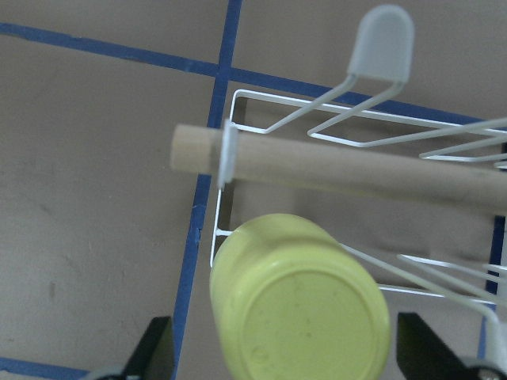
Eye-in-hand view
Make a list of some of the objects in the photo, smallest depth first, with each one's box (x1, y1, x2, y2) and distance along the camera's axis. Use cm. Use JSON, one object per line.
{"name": "wooden dowel", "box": [171, 125, 507, 215], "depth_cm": 10.2}
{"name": "white wire rack", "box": [210, 6, 507, 372], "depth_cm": 12.3}

